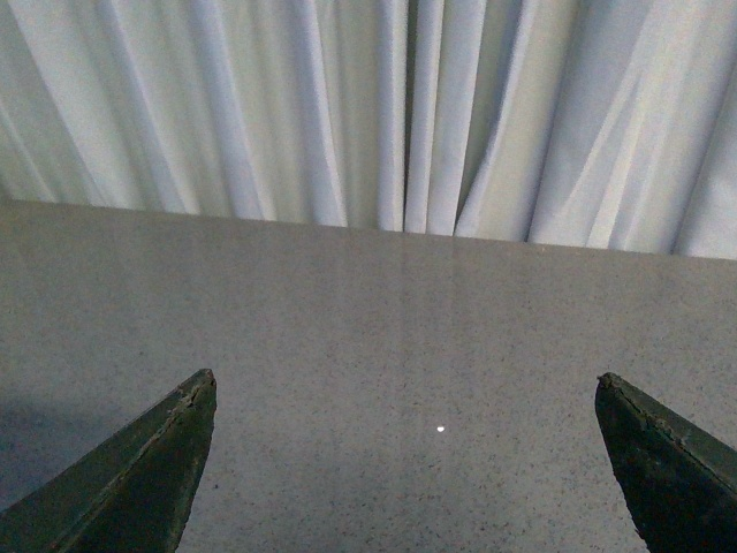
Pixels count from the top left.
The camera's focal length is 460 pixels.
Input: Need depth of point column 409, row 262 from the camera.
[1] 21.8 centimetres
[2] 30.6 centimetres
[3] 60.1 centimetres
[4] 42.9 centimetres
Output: [3]
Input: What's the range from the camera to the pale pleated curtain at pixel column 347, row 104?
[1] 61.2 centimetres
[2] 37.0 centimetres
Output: [1]
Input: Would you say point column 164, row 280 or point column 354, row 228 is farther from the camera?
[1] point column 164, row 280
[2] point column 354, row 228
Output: [2]
